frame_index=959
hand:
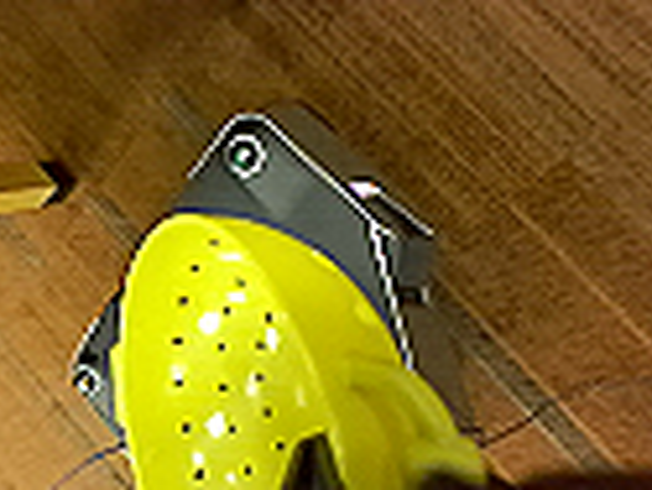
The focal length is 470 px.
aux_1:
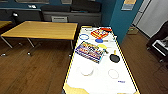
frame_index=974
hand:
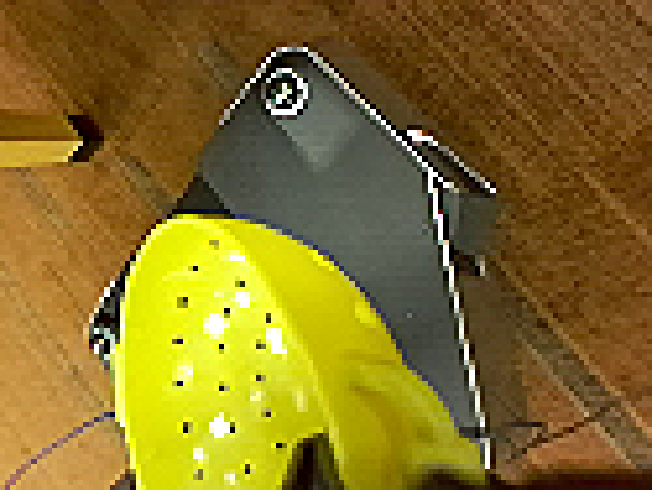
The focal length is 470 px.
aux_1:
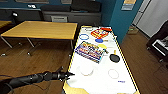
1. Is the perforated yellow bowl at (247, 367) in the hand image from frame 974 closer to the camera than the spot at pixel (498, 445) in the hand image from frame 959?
Yes
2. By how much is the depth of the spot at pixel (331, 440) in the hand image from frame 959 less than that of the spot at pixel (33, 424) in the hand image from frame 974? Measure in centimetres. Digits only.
135
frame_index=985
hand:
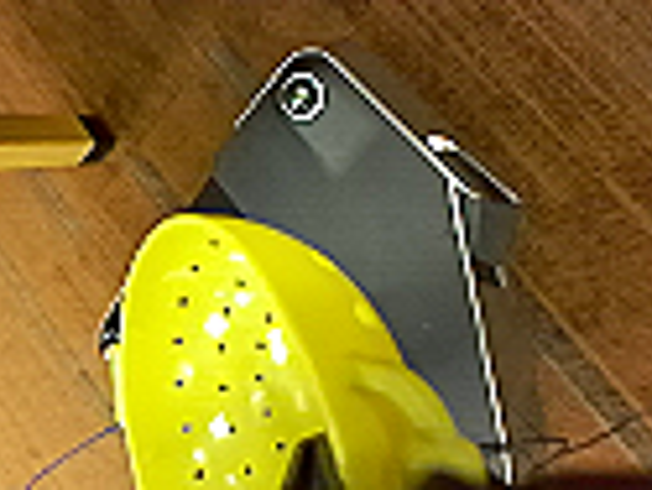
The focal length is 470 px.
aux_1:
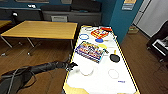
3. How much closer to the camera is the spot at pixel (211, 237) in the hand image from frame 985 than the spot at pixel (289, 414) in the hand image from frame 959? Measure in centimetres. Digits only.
3
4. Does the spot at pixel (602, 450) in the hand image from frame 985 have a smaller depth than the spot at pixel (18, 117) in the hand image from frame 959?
Yes
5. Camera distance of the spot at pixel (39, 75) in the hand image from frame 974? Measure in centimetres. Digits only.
109
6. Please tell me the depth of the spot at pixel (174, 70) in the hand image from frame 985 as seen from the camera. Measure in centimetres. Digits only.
95
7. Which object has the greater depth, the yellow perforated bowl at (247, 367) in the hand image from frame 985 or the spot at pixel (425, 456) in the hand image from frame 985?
yellow perforated bowl at (247, 367) in the hand image from frame 985
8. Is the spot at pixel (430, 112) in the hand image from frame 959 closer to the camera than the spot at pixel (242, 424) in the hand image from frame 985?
No
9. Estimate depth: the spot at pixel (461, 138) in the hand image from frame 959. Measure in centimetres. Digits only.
82
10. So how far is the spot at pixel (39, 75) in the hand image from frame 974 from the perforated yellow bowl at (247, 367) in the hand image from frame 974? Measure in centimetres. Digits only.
122
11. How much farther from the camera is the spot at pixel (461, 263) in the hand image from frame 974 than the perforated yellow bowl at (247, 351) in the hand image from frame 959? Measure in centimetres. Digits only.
35
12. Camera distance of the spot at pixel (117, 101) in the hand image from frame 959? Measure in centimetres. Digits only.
103
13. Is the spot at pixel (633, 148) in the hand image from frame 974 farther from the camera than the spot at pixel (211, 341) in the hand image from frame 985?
Yes
